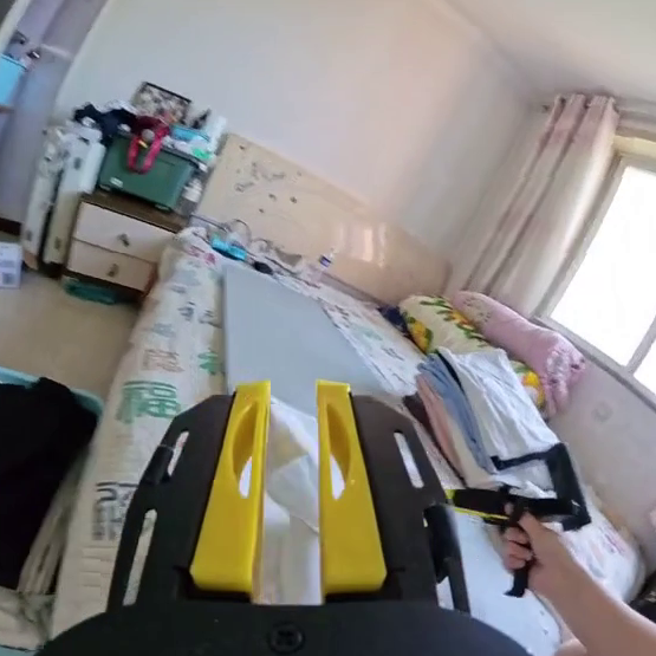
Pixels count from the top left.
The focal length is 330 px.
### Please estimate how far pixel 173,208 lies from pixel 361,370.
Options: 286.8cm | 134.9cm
134.9cm

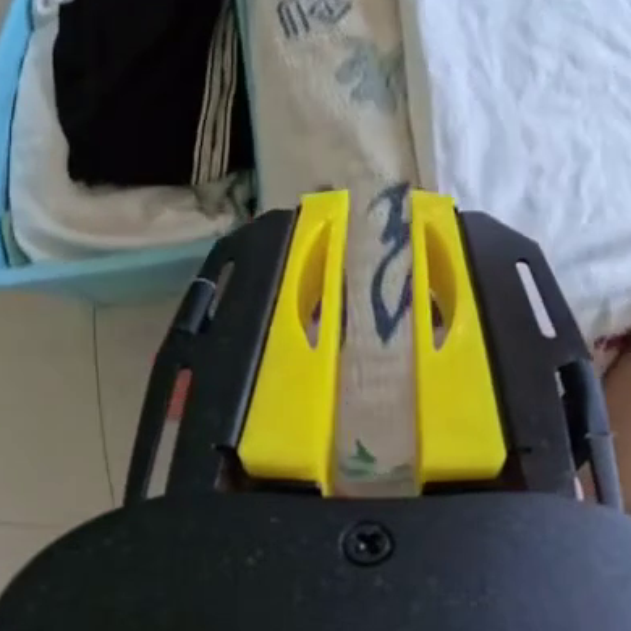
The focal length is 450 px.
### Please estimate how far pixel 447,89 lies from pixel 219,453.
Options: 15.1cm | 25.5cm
25.5cm

